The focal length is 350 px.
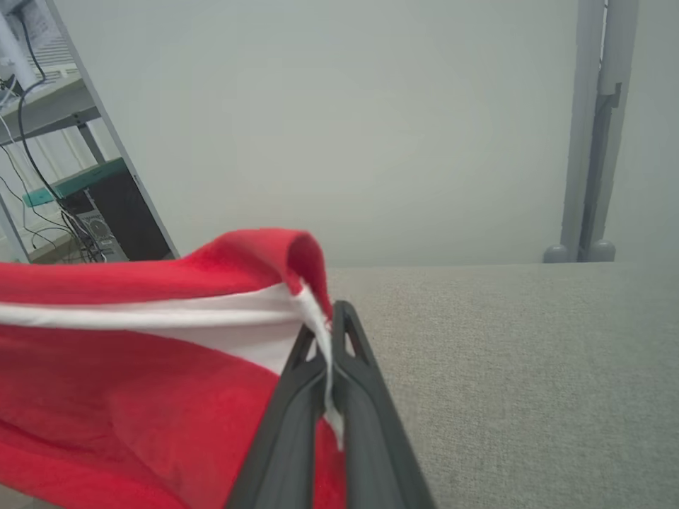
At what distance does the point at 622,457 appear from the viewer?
0.198 meters

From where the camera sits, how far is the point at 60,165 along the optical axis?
2408 mm

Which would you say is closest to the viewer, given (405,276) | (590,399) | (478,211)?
(590,399)

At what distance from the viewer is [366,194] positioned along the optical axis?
0.726 meters

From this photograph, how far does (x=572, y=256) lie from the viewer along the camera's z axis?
65.8 centimetres

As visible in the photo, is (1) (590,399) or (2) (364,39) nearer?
(1) (590,399)

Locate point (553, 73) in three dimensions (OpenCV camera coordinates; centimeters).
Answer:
(31.6, -26.8, 54.1)

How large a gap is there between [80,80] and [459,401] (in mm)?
1067

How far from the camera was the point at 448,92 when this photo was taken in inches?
23.47

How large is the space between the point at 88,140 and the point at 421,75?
1832mm

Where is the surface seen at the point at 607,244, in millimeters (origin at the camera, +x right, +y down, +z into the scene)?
(475, -18, 630)

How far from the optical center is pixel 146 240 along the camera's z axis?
1.715 meters

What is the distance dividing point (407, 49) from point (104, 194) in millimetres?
1458

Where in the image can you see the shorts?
(86, 382)

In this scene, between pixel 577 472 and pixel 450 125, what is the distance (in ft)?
1.803

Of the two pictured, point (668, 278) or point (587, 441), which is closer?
point (587, 441)

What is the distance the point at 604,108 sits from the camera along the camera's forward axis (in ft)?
1.791

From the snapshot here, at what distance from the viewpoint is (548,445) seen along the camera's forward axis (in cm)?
21.2
